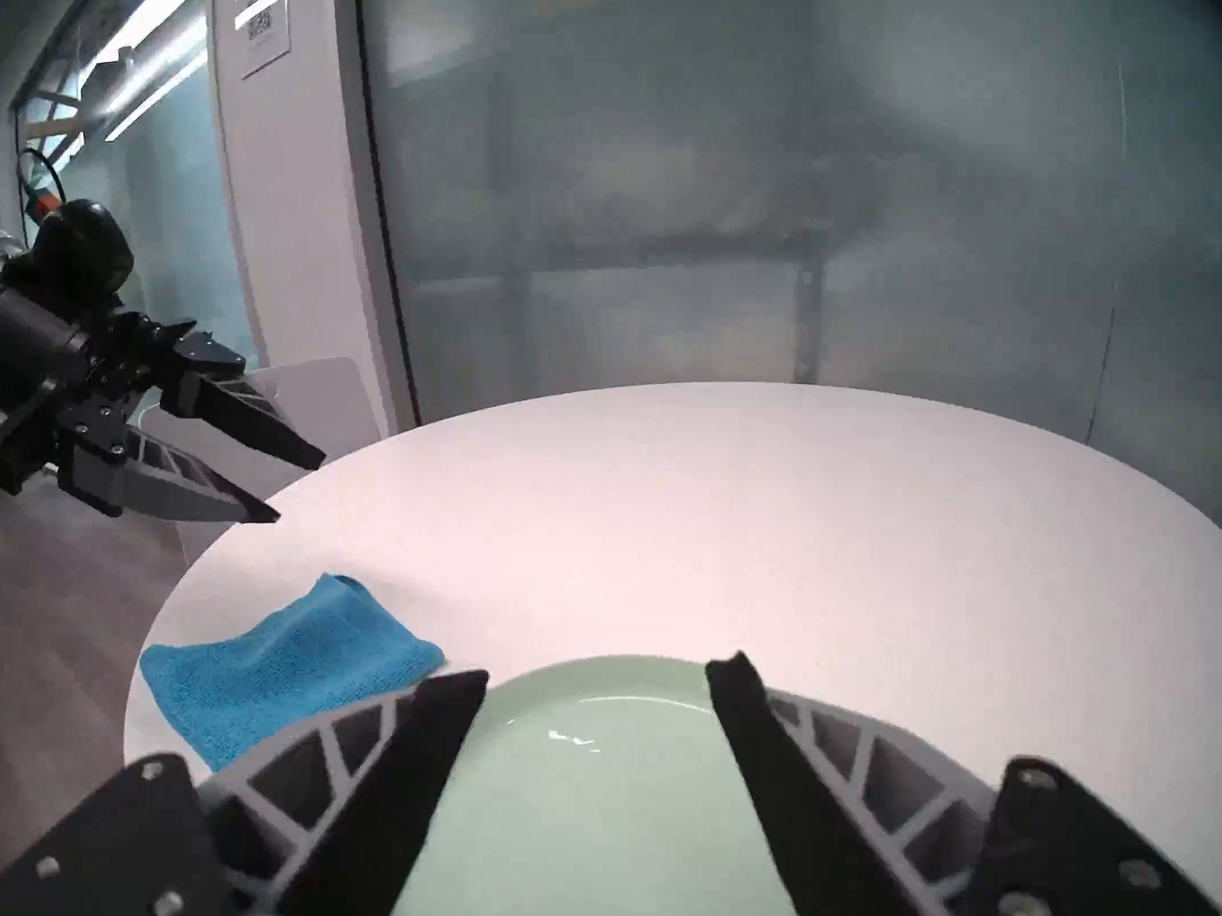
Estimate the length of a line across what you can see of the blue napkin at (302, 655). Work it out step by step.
Real size ≈ 13.3 cm
Edges: (165, 716), (392, 616)
Size in pixels = √((392 − 165)² + (716 − 616)²) = 248 px
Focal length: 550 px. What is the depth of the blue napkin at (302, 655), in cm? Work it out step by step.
Distance = focal length × real size / size in pixels = 550 × 13.3 / 248 = 29.5 cm
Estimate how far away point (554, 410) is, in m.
0.772
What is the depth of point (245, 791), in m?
0.066
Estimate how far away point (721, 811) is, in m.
0.212
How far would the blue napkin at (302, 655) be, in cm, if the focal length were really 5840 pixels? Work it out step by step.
Distance = focal length × real size / size in pixels = 5840 × 13.3 / 248 = 313.2 cm
